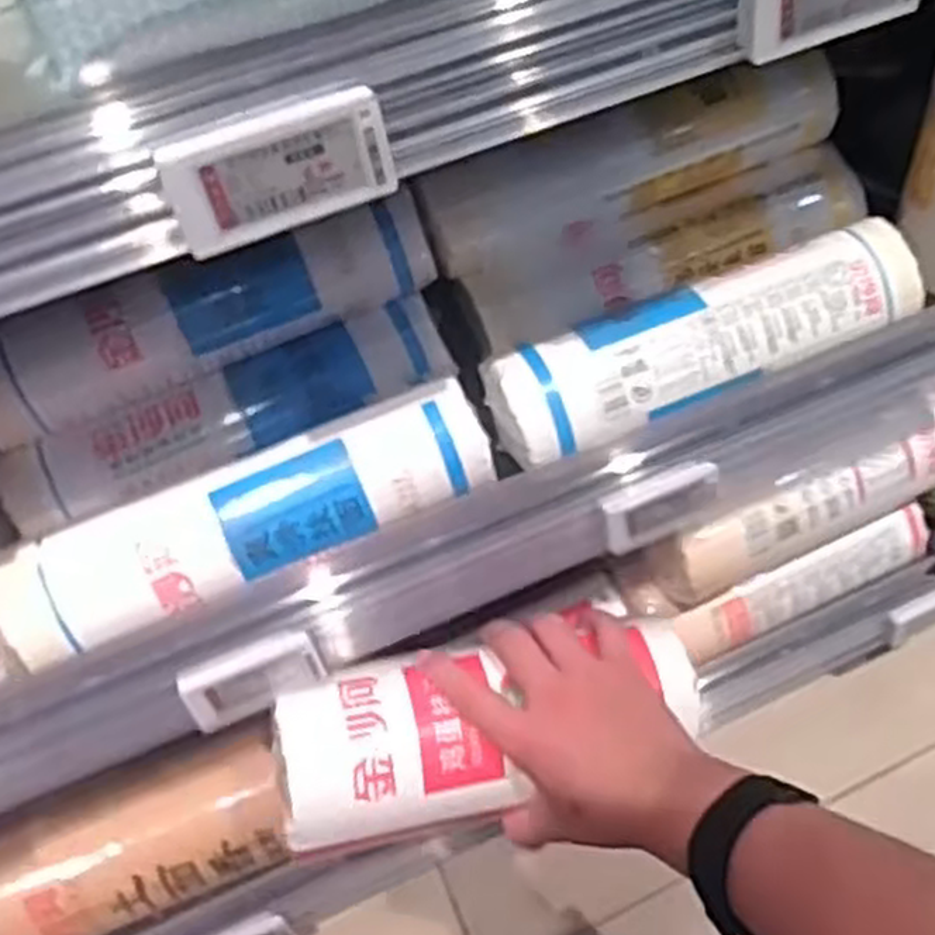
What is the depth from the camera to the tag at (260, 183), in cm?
32.8
